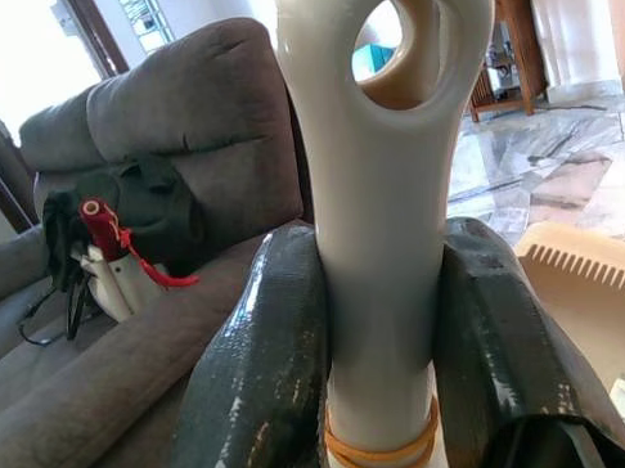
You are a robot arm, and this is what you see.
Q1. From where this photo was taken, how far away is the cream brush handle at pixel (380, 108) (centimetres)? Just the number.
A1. 7

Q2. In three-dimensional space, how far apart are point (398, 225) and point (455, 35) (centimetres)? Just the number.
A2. 3

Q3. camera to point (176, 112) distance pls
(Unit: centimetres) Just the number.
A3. 91

